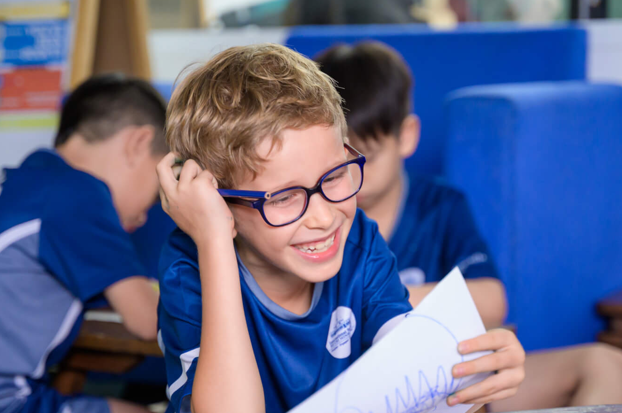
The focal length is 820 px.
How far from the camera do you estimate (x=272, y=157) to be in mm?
794

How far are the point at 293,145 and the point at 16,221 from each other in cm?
72

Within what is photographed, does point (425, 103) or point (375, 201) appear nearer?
point (375, 201)

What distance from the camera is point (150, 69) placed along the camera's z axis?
2.22 metres

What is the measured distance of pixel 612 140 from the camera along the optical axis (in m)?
2.17

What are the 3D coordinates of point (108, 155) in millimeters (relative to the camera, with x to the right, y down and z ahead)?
(-382, -96, 1556)

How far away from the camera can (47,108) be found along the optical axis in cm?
220

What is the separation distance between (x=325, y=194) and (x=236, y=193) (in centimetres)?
9

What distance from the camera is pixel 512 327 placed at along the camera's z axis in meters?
1.03

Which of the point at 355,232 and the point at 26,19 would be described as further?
the point at 26,19

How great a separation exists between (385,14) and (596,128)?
1124mm

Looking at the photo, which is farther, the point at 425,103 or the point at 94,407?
the point at 425,103

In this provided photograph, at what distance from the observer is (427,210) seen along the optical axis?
151 centimetres

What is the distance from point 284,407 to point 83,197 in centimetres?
64

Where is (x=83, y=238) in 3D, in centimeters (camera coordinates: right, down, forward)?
(-37, 5, 133)

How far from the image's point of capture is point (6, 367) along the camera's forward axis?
4.39 ft

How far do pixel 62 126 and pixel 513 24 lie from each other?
1.70 m

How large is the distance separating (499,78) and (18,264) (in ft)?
4.90

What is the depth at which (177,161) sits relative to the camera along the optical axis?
90 cm

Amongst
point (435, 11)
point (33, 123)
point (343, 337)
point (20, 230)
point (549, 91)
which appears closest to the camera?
point (343, 337)

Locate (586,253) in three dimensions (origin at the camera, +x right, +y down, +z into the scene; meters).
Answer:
(0.70, 0.12, 2.04)

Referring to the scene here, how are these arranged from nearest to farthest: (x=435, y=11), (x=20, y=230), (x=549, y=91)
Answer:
1. (x=20, y=230)
2. (x=549, y=91)
3. (x=435, y=11)

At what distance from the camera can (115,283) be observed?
1318 millimetres
